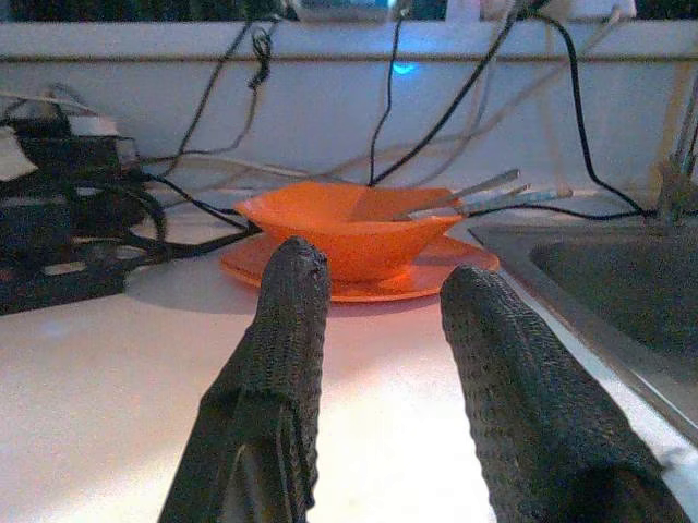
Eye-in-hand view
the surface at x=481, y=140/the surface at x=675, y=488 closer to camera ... surface at x=675, y=488
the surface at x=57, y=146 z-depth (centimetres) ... 47
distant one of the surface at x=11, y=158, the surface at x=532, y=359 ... surface at x=11, y=158
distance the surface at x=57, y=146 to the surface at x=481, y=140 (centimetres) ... 50
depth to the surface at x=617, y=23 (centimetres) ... 52
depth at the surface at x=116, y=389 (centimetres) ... 23
